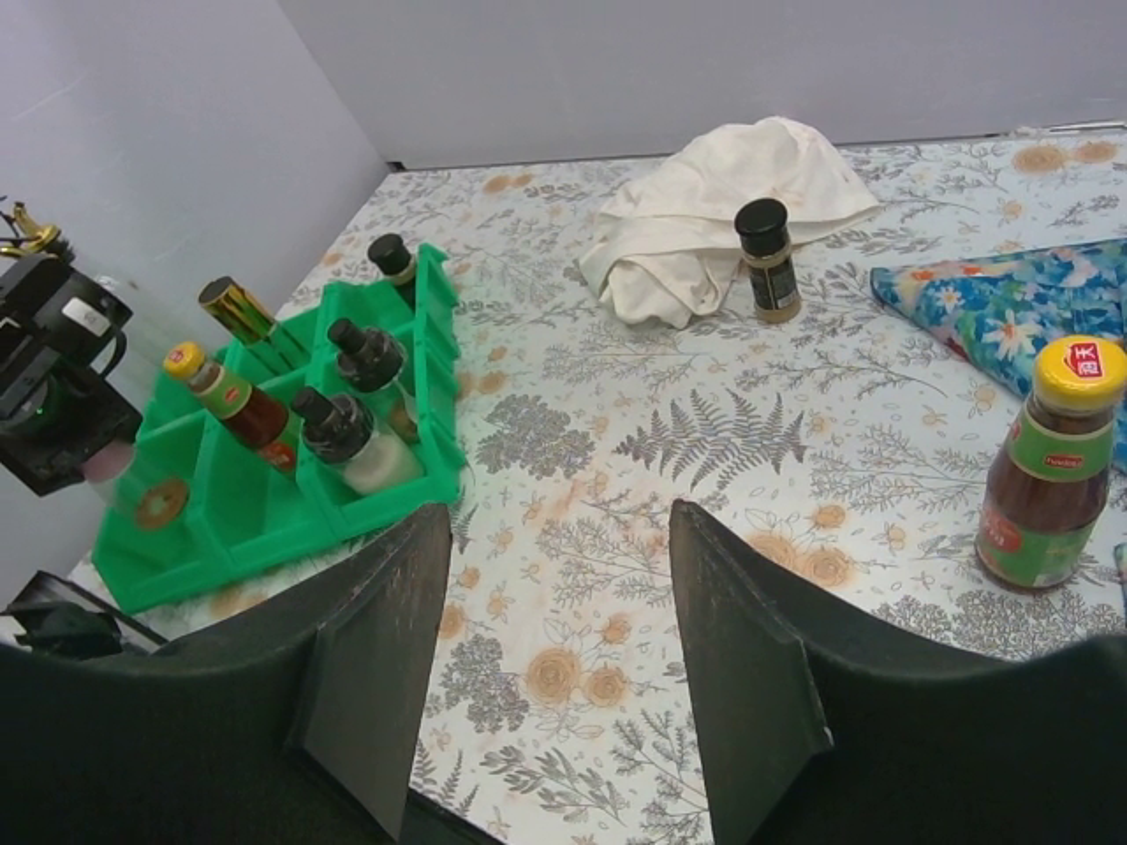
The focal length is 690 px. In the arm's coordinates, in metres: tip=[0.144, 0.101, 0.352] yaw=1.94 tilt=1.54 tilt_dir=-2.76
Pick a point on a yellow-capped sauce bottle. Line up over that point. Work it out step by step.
Yellow-capped sauce bottle: pixel (1050, 470)
Spot straight below the gripper: (780, 802)
Offset right in the picture ≈ 0.164 m
Offset up in the picture ≈ 0.107 m
Picture right, in the arm's axes = (cos(yaw), sin(yaw)) = (cos(1.94), sin(1.94)) = (-0.361, 0.933)
Picture up, in the arm's axes = (-sin(yaw), cos(yaw)) = (-0.933, -0.361)
Move = offset right × picture right + offset up × picture up = 0.164 × (-0.361, 0.933) + 0.107 × (-0.933, -0.361) = (-0.159, 0.114) m
New position = tip + move = (0.144, 0.101) + (-0.159, 0.114) = (-0.015, 0.215) m
Length of the move = √((-0.159)² + 0.114²) = 0.196 m
Lined up before the move (within 0.02 m)? 0.196 ≥ 0.02, so no
